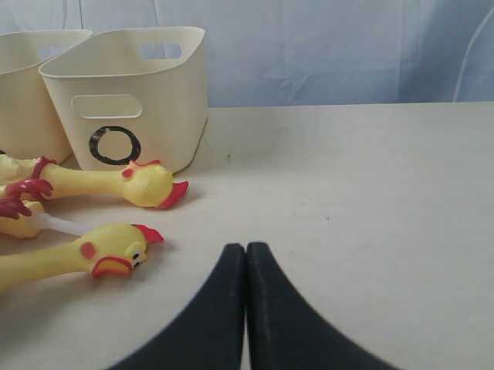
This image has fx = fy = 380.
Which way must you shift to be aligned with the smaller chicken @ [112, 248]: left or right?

To line up with the smaller chicken @ [112, 248], the gripper must shift left.

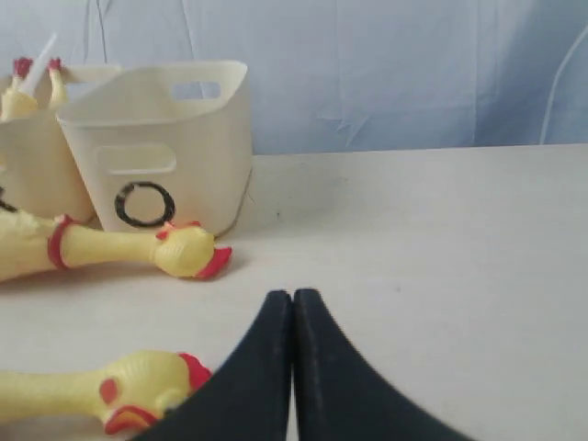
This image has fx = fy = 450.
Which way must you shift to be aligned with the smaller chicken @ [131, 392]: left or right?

To line up with the smaller chicken @ [131, 392], the gripper must shift left.

